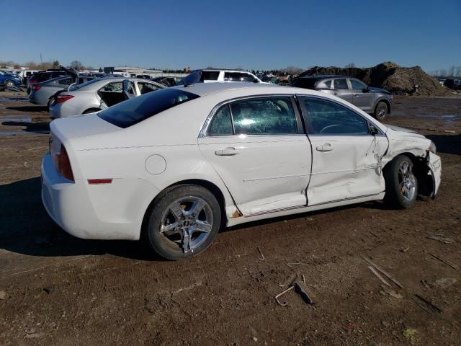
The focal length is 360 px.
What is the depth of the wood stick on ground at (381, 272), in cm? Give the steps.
Endpoints: (362, 257), (403, 287)
True size ≈ 45.0 cm
Size in the image = √((403 − 362)² + (287 − 257)²) = 51 px
Distance = focal length × true size ÷ size in the image = 360 × 45.0 ÷ 51 = 317.6 cm
